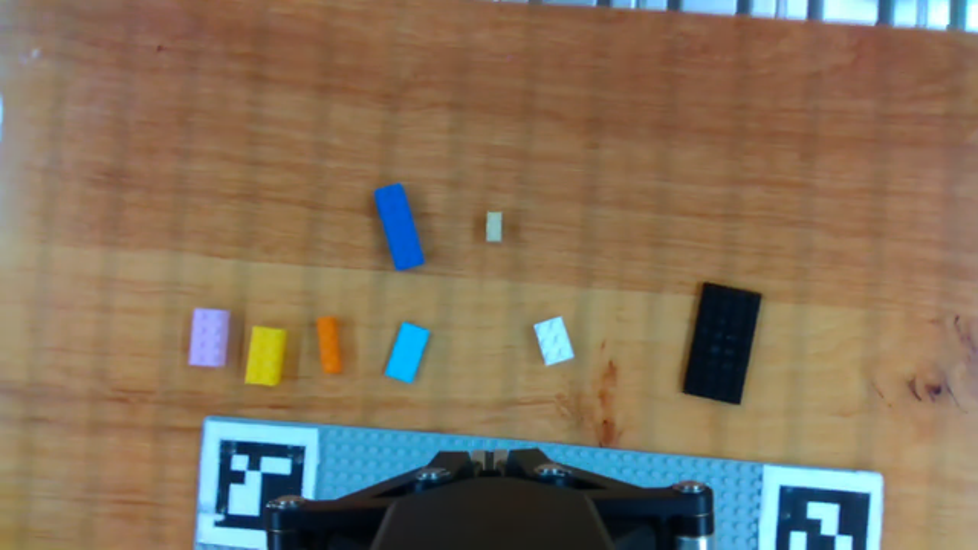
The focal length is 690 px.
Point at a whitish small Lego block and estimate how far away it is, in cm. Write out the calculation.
Location: (552, 330)
Edge pixels: (548, 321), (560, 362)
Size in the image = sqrt((560 - 548)^2 + (362 - 321)^2) = 43 px
Real size: about 2.4 cm
Depth = focal length * real size / size in the image = 690 * 2.4 / 43 = 38.5 cm
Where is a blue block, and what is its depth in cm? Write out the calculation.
Location: (388, 196)
Edge pixels: (387, 187), (410, 266)
Size in the image = sqrt((410 - 387)^2 + (266 - 187)^2) = 82 px
Real size: about 4.7 cm
Depth = focal length * real size / size in the image = 690 * 4.7 / 82 = 39.5 cm
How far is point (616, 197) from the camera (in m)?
0.397
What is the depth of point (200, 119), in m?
0.409
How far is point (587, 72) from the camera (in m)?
0.399
